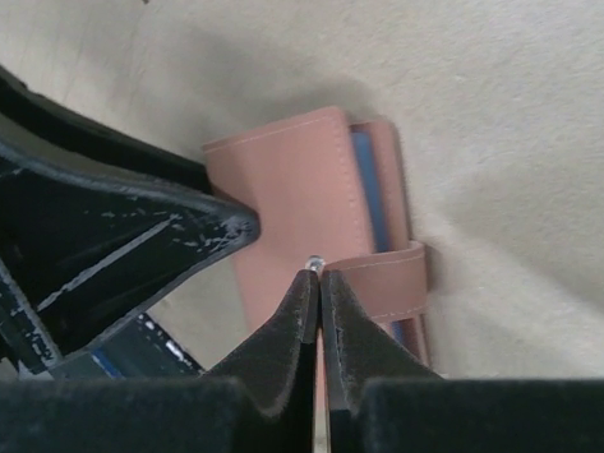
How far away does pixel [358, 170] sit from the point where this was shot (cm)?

17.6 cm

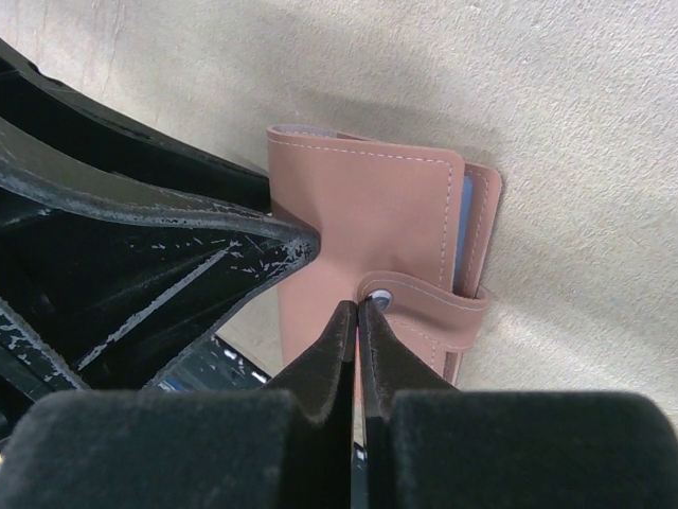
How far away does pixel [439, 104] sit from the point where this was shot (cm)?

13.8 cm

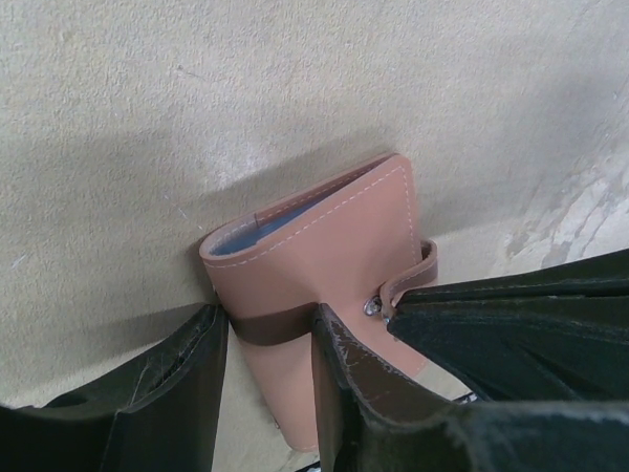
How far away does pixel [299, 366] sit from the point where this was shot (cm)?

15.8 cm

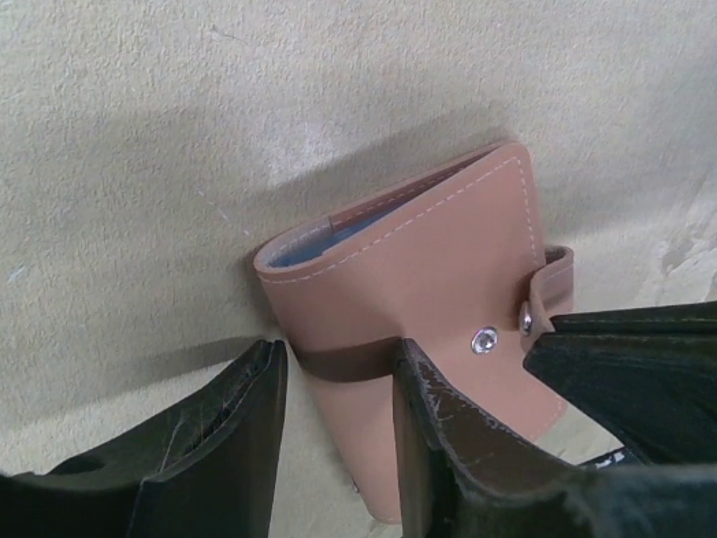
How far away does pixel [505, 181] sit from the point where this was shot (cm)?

14.3 cm

